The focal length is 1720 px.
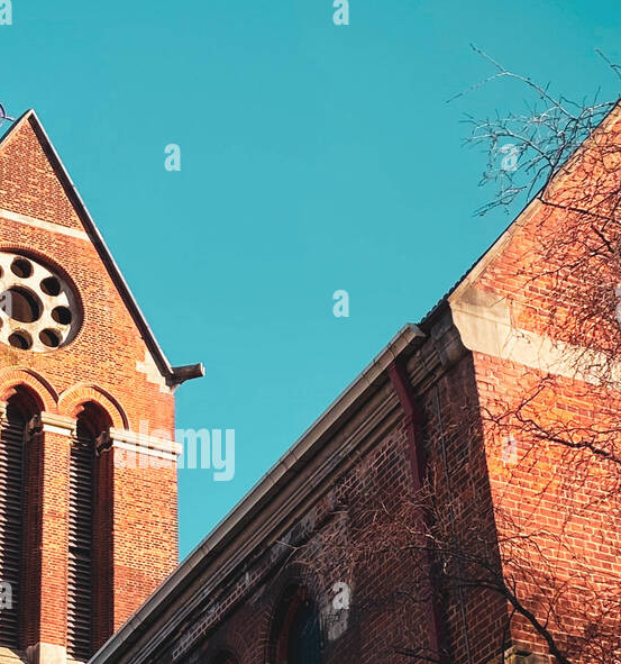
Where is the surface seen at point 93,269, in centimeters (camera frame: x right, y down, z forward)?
(-493, -144, 3913)

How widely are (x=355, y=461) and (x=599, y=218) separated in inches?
233

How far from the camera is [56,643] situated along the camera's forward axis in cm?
3204

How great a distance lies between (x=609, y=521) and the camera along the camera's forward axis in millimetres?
14240

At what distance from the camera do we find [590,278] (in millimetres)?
11761

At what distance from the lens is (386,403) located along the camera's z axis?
15.8 meters

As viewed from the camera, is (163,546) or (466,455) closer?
(466,455)

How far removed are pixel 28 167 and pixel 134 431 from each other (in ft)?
24.8

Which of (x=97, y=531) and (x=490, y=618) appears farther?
(x=97, y=531)

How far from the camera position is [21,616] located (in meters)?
32.7

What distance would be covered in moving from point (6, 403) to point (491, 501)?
22.8 m

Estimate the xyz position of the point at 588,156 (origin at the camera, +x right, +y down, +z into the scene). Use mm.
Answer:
(2593, -1620, 16578)

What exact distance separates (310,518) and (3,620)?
1685 centimetres

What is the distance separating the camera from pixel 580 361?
13540 millimetres

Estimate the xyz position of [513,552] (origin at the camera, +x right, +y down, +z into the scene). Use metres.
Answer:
(1.57, 1.70, 13.34)

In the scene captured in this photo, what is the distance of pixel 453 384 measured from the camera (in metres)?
15.0

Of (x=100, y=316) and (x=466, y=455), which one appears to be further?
(x=100, y=316)

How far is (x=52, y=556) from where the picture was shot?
32999 millimetres

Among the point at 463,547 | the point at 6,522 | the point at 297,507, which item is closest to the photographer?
the point at 463,547

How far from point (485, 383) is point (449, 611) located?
79.3 inches

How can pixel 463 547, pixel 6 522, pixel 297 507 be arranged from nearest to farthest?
pixel 463 547
pixel 297 507
pixel 6 522

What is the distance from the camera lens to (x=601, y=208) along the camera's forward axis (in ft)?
45.5

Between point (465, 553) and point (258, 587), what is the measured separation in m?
6.10
